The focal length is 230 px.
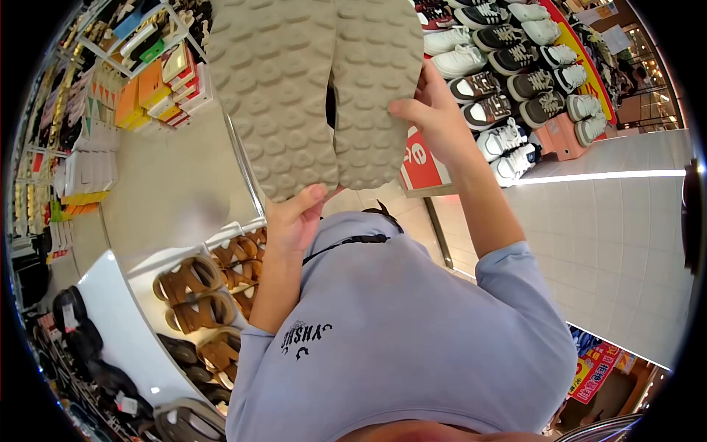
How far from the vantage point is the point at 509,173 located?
623 mm

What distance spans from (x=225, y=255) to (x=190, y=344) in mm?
383

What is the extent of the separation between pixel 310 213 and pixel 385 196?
123.9cm

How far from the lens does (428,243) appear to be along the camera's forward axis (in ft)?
5.417

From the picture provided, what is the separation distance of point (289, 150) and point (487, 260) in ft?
0.999

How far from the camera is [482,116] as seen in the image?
618 millimetres

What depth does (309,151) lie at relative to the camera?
0.215 metres

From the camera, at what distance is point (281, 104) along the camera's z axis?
17.1 cm

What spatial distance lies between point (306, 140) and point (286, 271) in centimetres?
17.8

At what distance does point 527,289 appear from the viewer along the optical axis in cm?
20.5

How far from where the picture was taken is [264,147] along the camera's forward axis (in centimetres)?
19.8

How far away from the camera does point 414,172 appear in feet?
3.901

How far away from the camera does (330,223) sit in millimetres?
477

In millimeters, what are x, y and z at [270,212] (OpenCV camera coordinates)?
(-104, -6, 264)

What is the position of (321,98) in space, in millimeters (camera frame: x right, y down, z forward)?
(-29, -102, 176)

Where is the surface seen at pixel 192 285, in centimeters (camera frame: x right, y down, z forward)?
(-42.6, 18.0, 46.5)
